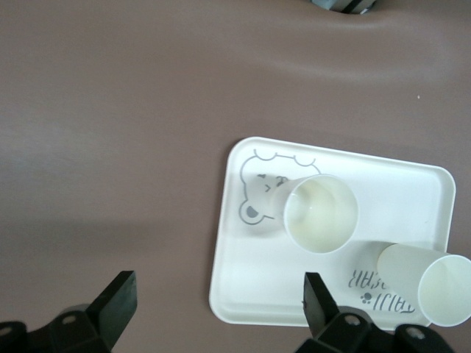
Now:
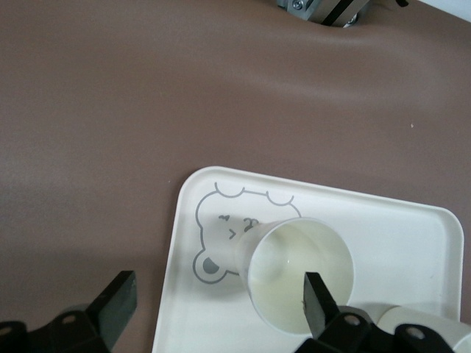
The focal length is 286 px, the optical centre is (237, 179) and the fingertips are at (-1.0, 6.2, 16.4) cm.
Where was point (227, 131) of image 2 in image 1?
[262, 108]
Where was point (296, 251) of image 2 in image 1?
[317, 200]
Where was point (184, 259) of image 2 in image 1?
[232, 207]
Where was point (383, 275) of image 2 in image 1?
[385, 220]
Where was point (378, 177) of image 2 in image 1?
[386, 142]
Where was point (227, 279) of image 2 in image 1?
[264, 221]
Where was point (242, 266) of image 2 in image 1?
[277, 210]
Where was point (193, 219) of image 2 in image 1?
[238, 177]
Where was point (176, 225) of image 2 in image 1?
[226, 182]
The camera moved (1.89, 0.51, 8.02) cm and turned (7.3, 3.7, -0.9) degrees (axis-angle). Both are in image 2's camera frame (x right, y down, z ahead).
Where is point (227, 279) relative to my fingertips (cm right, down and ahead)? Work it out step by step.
Match in image 1: (264, 221)
Lens distortion: small
Without the rotation = (264, 221) rotated by (-7.3, -3.7, 0.9) degrees = (245, 259)
Shift in y = 259 - 279 = -20 px
Pixels from centre = 259 - 179 = 80 px
Depth = (focal length * move down - pixels from centre * move ahead) / shift = (286 * 0.51 - 80 * 8.02) / (-20) = (145.86 - 641.6) / (-20) = -495.74 / (-20) = 24.8 cm
Right of the camera = (x - centre x) * depth / focal length = (227 - 237) * 24.8 / 286 = -0.9 cm
Down from the camera = (y - centre y) * depth / focal length = (279 - 179) * 24.8 / 286 = 8.7 cm
Offset = (right, down, depth) - fingertips = (-0.9, 8.7, 24.8) - (-1.0, 6.2, 16.4) = (0.1, 2.5, 8.4) cm
Between the fingers? no
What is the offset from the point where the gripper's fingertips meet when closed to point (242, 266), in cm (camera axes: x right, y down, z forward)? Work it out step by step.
Match in image 1: (277, 210)
Lens distortion: small
Without the rotation = (277, 210) rotated by (-7.3, -3.7, 0.9) degrees = (258, 248)
Shift in y = 248 - 266 = -18 px
Pixels from centre = 248 - 179 = 69 px
Depth = (focal length * move down - pixels from centre * move ahead) / shift = (286 * 0.51 - 69 * 8.02) / (-18) = (145.86 - 553.38) / (-18) = -407.52 / (-18) = 22.6 cm
Right of the camera = (x - centre x) * depth / focal length = (242 - 237) * 22.6 / 286 = 0.4 cm
Down from the camera = (y - centre y) * depth / focal length = (266 - 179) * 22.6 / 286 = 6.9 cm
Offset = (right, down, depth) - fingertips = (0.4, 6.9, 22.6) - (-1.0, 6.2, 16.4) = (1.4, 0.7, 6.2) cm
Between the fingers? no
